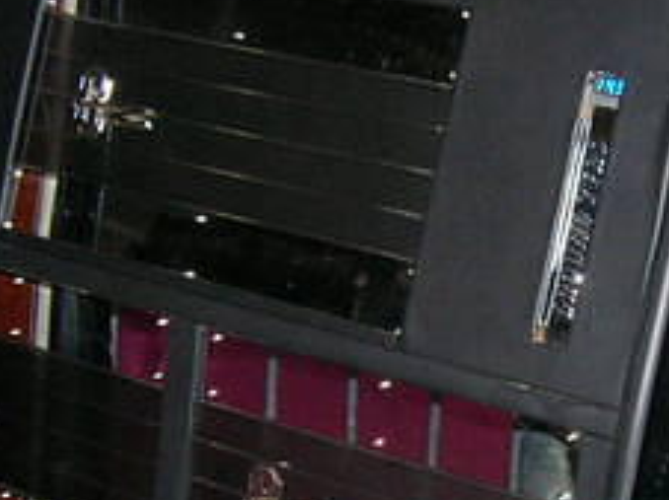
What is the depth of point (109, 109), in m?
1.814
